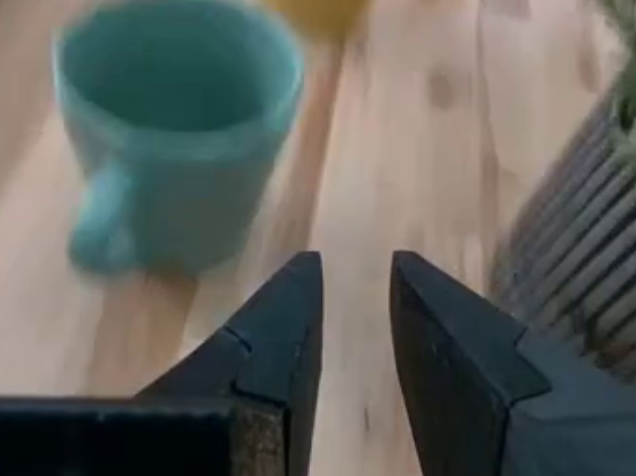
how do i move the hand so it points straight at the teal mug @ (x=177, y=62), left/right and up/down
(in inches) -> left: 2.6; up: 0.5
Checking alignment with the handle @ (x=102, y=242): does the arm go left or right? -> left
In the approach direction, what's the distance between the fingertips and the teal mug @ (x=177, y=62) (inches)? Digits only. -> 6.4
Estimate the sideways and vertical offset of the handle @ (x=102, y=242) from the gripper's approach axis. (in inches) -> left: 3.0; down: 1.2
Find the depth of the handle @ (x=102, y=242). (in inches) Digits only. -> 7.5
